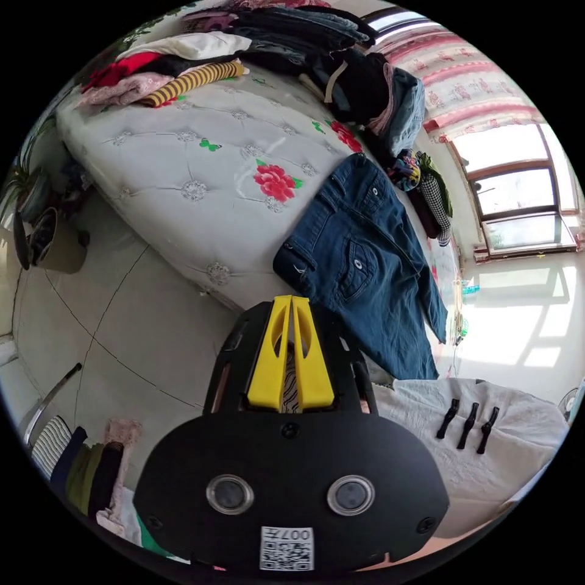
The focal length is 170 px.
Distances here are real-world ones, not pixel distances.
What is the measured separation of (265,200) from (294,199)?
53mm

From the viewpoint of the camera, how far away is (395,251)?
0.343m

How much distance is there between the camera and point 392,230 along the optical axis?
1.251ft

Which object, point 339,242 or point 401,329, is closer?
point 339,242

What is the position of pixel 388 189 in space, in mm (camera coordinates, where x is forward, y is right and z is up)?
(360, 248, 283)

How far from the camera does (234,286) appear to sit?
0.209 metres

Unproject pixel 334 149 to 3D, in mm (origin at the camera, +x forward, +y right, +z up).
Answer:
(321, 98, 362)

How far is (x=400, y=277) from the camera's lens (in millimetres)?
359

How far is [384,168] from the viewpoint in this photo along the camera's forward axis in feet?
1.477

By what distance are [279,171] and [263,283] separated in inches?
7.52

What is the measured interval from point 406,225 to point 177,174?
56.9 cm

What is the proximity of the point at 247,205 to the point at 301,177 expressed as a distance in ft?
0.430

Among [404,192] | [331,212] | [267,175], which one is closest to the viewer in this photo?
[267,175]

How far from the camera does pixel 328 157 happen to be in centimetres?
30.6

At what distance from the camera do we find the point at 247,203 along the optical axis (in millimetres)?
204

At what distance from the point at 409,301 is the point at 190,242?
19.26 inches

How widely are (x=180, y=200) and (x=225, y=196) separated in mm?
59

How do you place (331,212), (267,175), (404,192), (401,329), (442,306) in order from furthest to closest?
(442,306)
(404,192)
(401,329)
(331,212)
(267,175)

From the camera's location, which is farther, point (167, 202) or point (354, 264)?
point (354, 264)

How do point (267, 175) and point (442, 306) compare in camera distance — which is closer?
point (267, 175)

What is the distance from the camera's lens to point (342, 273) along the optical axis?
257 mm

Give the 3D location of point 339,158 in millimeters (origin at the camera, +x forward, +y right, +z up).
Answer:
(326, 108, 334)

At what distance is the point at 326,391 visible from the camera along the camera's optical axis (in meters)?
0.064
